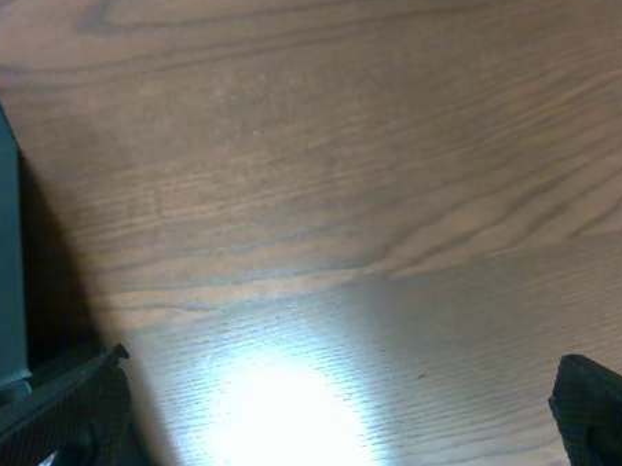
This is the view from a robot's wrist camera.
[request] What's the distance from my viewpoint to pixel [260, 450]? Roughly is fine.
[reply] Along the camera's viewing axis, pixel [260, 450] is 37 cm out.
[request] How far is it from pixel [402, 393] over to pixel [471, 162]? Roughly is fine.
[reply] The 3D distance between pixel [402, 393] and pixel [471, 162] comes to 19 cm.
[request] Guess how far pixel [39, 118] is from the lens. Roughly is fine.
[reply] Pixel [39, 118] is at a depth of 36 cm.
